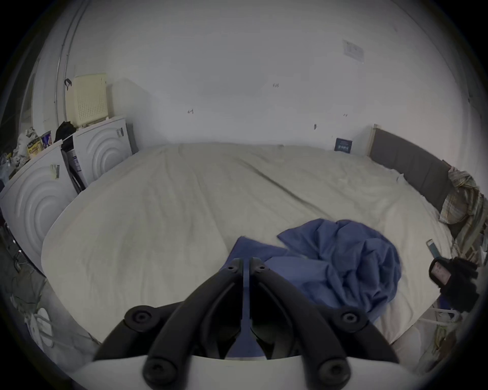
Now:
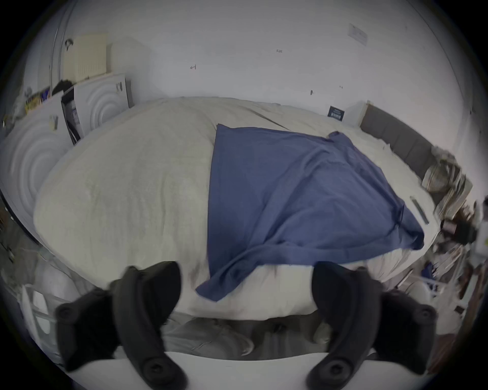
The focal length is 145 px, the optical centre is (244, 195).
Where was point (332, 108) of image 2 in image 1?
[338, 140]
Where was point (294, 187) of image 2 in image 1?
hidden
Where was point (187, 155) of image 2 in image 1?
[167, 249]
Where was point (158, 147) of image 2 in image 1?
[142, 231]
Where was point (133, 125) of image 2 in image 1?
[126, 186]
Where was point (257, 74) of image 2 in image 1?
[256, 114]
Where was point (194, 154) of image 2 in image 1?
[174, 248]
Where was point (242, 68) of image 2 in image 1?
[240, 109]
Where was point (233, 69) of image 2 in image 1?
[231, 111]
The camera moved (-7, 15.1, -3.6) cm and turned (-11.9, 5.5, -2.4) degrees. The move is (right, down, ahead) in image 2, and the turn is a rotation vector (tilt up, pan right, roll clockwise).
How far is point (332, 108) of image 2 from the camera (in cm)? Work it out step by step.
In image 1: (338, 140)
Lens distortion: too large to triangulate
Depth by eye: about 101.1 cm
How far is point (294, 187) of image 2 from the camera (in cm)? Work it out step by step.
In image 1: hidden, so can't triangulate
Depth by eye: about 27.3 cm
